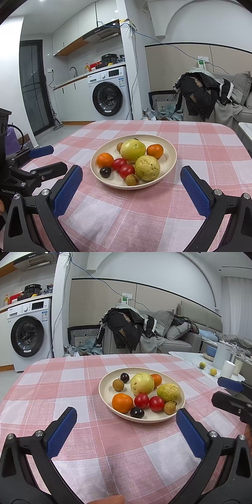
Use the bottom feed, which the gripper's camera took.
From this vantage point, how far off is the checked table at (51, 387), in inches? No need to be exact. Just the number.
11
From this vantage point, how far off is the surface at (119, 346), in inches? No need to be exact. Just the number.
43
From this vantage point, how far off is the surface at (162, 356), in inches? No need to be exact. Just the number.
22
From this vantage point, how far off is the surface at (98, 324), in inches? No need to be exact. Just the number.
64
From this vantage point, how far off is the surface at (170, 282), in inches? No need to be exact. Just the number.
62
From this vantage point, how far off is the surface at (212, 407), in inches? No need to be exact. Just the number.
10
